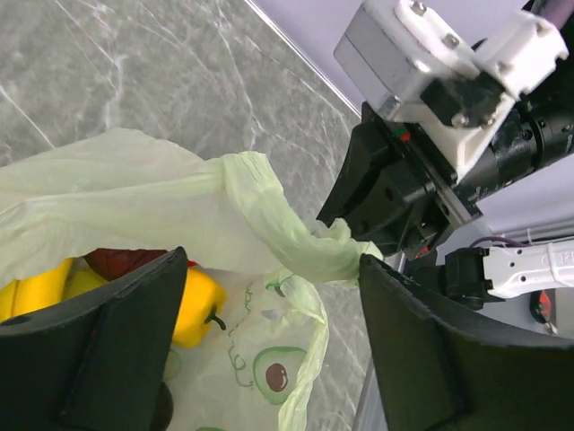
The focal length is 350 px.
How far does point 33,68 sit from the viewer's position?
358 mm

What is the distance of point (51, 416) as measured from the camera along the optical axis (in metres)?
0.069

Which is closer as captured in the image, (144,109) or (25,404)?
(25,404)

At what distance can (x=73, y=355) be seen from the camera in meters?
0.072

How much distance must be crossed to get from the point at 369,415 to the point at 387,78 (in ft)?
1.643

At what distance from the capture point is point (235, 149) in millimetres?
478

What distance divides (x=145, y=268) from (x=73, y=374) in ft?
0.167

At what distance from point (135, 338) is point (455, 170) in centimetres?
14.6

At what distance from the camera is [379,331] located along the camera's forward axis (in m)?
0.115

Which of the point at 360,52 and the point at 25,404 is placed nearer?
the point at 25,404

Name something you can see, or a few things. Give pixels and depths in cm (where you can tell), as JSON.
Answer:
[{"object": "twisted handle strand", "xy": [273, 220]}, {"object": "yellow lumpy fruit", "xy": [195, 301], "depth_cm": 30.9}]

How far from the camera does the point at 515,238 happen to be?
817 mm

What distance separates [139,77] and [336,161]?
1.051 ft

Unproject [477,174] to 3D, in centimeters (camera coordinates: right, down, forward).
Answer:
(10.2, -2.3, 18.6)

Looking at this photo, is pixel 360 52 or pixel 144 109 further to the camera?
pixel 144 109

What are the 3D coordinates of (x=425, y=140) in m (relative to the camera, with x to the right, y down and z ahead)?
(0.067, -0.037, 0.168)

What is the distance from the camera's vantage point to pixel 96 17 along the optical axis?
411 mm

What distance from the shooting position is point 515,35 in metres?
0.101
